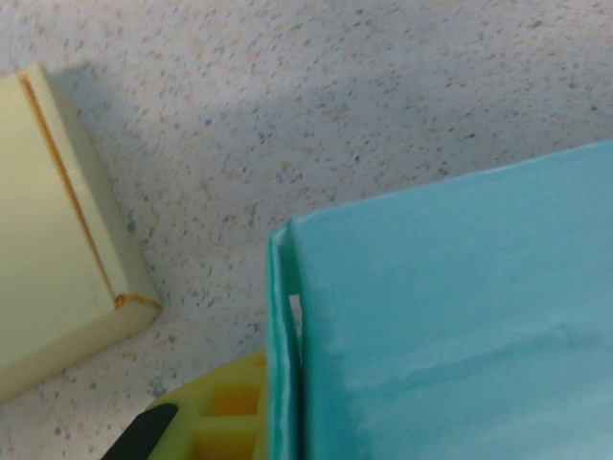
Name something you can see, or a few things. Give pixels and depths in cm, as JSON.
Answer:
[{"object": "raised teal panel", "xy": [460, 326], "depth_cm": 8.9}]

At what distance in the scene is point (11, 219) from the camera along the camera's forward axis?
0.411 ft

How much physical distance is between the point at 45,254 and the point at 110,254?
22 millimetres

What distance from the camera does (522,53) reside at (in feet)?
0.71

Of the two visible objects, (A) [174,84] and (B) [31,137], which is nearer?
(B) [31,137]

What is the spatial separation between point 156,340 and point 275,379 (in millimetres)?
105

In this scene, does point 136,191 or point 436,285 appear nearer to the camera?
point 436,285

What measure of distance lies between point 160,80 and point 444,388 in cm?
18.9

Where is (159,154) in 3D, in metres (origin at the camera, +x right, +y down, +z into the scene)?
(-0.071, -0.036, 0.180)

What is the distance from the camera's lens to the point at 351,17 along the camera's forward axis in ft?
0.69

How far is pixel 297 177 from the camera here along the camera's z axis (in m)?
0.18

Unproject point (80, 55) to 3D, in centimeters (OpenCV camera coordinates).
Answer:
(-11.6, -9.0, 19.0)

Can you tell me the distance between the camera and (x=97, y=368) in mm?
154

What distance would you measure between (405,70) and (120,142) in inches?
6.08

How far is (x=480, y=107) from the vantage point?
203mm

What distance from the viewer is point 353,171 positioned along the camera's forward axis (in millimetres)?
187

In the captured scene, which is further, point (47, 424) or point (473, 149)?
point (473, 149)

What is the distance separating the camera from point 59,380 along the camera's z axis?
0.15 m
